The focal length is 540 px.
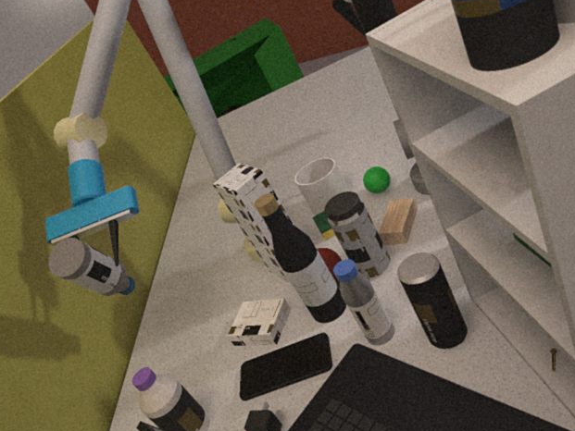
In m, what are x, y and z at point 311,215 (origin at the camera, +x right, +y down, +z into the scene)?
(0.050, 0.001, 1.107)

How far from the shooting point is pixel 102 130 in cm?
89.6

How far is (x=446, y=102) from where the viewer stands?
58.9cm

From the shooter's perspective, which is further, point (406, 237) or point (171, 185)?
point (171, 185)

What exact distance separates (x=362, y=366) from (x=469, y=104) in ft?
1.22

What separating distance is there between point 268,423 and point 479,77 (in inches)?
20.42

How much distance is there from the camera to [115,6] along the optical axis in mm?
848

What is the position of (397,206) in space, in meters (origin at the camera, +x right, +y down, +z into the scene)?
(0.195, -0.016, 0.949)

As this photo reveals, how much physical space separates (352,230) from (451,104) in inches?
11.09

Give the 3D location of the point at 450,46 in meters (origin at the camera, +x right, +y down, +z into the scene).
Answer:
(0.130, -0.135, 0.429)

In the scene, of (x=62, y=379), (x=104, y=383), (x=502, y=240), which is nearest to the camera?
(x=502, y=240)

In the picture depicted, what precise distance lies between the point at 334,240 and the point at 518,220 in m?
0.58

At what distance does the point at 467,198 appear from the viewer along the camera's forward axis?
0.66 m

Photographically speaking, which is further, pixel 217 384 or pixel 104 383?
pixel 104 383

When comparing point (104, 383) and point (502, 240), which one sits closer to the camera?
point (502, 240)

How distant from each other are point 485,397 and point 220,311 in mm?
516

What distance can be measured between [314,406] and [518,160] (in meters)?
0.42

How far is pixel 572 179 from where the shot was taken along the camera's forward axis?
354mm

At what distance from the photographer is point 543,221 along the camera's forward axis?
14.65 inches

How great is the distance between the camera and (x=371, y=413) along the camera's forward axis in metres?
0.67

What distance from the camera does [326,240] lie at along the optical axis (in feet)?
3.33

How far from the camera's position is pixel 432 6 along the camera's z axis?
0.52m

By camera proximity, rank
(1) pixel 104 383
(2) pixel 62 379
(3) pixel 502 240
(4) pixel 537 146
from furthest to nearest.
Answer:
(1) pixel 104 383 > (2) pixel 62 379 > (3) pixel 502 240 > (4) pixel 537 146
